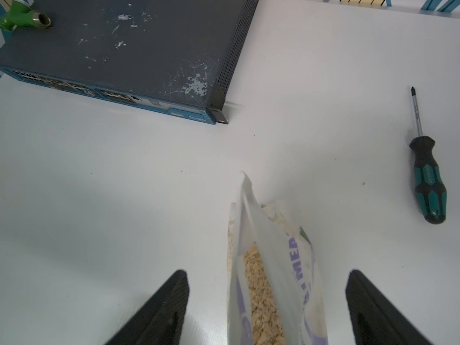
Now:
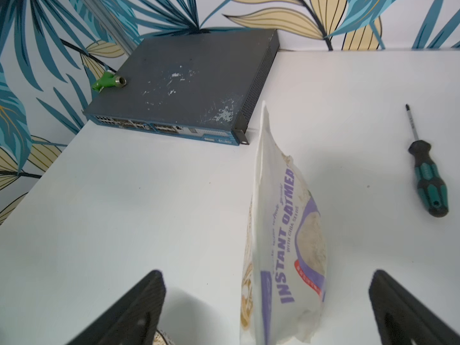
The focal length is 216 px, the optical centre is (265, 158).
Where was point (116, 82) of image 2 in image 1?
[34, 20]
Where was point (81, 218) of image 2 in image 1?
[18, 210]
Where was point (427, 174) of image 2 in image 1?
[429, 178]
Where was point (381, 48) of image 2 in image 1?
[387, 5]
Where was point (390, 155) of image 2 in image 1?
[389, 148]
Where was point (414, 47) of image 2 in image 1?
[423, 8]
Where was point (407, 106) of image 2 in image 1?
[413, 89]
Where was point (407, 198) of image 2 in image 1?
[403, 199]
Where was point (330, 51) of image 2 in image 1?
[327, 1]
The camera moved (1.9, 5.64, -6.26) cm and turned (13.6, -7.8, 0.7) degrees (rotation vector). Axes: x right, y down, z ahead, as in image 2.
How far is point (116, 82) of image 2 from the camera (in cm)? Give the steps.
Same point in image 1: (34, 20)
Lens distortion: small, but non-square pixels can throw off triangulation
Depth ≈ 53.9 cm
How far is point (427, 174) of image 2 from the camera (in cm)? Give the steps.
Same point in image 1: (429, 178)
Lens distortion: small
With the camera's turn undone = (429, 178) rotated by (-13.6, 7.8, -0.7) degrees = (493, 236)
Disparity in x = 493 - 427 = 66 px
Pixels from centre = 493 - 265 = 228 px
Depth = (focal length × move right - pixels from centre × move ahead) / disparity = (216 × 1.9 - 228 × (-6.26)) / 66 = (410.4 - (-1427.28)) / 66 = 1837.68 / 66 = 27.8 cm
